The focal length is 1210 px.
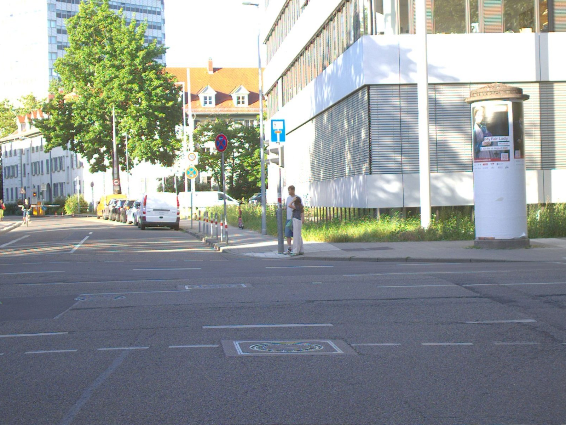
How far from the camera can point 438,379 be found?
1006 cm

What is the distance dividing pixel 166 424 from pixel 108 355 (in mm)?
3527

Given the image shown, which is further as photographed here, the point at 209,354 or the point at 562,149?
the point at 562,149

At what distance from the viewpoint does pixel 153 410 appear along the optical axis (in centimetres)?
869

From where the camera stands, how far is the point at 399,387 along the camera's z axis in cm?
977

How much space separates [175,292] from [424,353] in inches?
324

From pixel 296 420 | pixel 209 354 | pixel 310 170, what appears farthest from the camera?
pixel 310 170

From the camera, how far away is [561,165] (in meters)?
42.6

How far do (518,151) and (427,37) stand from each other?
12.0 m

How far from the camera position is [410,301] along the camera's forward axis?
16.8 meters

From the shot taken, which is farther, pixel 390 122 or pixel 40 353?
pixel 390 122

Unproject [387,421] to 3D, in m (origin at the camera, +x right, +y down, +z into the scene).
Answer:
(0.71, 1.41, 8.23)

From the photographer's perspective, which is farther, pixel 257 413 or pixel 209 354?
pixel 209 354

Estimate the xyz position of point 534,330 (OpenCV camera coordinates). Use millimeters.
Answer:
(2775, 1297, 13357)

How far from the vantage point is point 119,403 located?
8.94m

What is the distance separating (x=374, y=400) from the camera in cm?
908

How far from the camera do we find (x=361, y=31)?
46.9 metres

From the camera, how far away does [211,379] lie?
10102 millimetres

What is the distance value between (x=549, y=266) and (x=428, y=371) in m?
14.8

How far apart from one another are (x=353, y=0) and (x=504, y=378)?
38.4 meters

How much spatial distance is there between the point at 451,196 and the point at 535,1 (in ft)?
34.0

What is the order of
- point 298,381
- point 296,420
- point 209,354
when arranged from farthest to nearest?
point 209,354 > point 298,381 > point 296,420

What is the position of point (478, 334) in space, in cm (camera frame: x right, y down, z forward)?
(208, 130, 1296)
